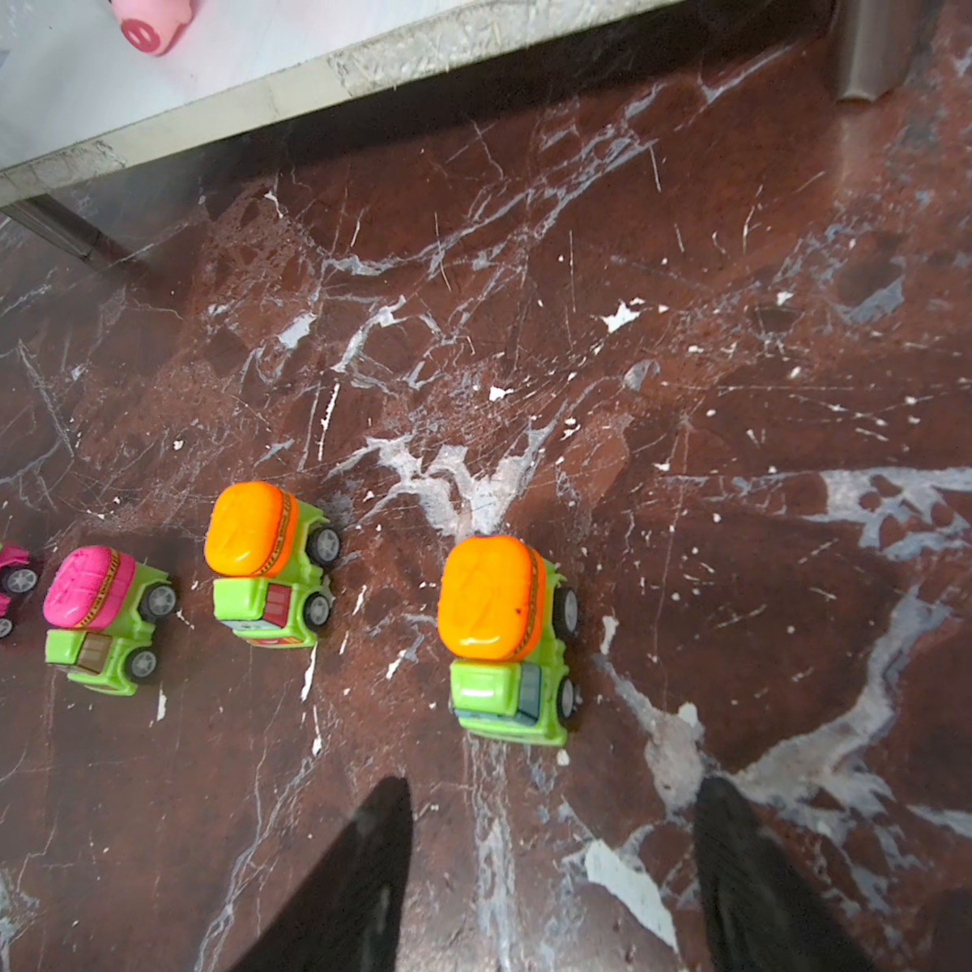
> Suppose a toy car drives from the pink-and-green car located at [108, 595] straight to the photo's left side. Does it have to cross the middle of the photo?
no
> If something were placed exactly halfway between the pink-and-green car located at [108, 595] and the orange-topped car located at [270, 544], would it appear to the left of the pink-and-green car located at [108, 595]?
no
> Camera's-eye view: which sideways move, right or left, would carry the gripper clear of the orange-topped car located at [270, 544]?
right
